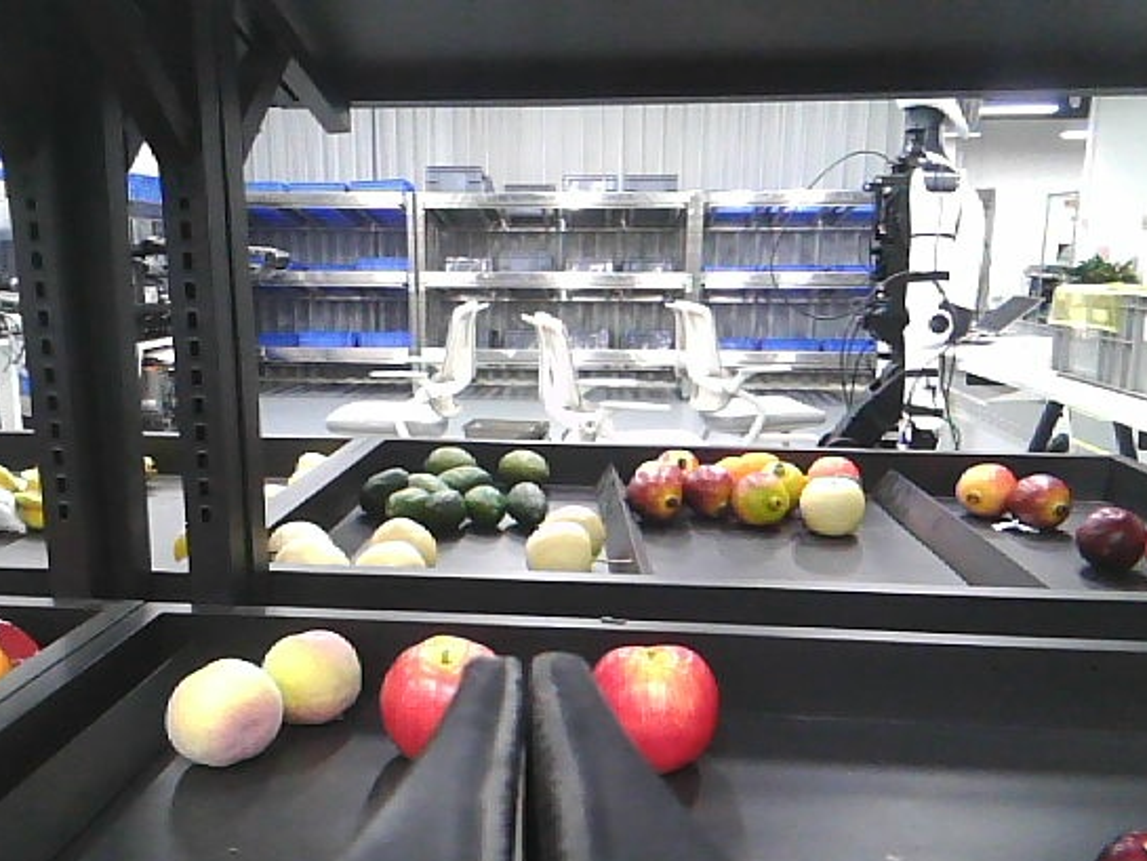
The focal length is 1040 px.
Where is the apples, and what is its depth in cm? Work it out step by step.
Location: (659, 702)
Endpoints: (636, 647), (699, 754)
Size in the image = √((699 - 636)² + (754 - 647)²) = 124 px
Physical size ≈ 8.7 cm
Distance = focal length × physical size / size in the image = 1040 × 8.7 / 124 = 73.0 cm
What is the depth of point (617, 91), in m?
1.23
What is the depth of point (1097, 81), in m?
1.22
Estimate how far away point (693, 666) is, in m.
0.76
